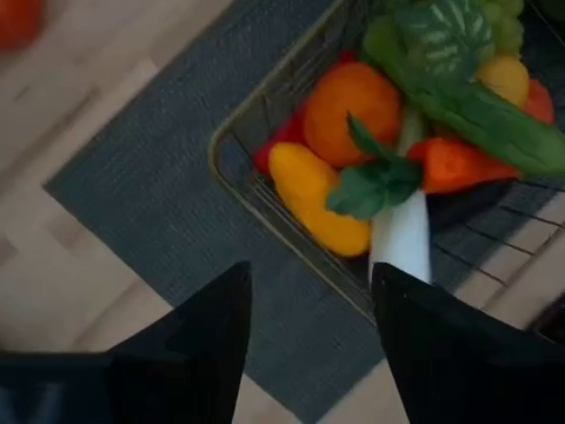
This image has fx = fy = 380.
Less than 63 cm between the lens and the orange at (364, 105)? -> yes
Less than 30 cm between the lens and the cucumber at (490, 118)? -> yes
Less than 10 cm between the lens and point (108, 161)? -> no
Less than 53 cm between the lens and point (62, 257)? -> yes
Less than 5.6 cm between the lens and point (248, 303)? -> no
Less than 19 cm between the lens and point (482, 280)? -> no
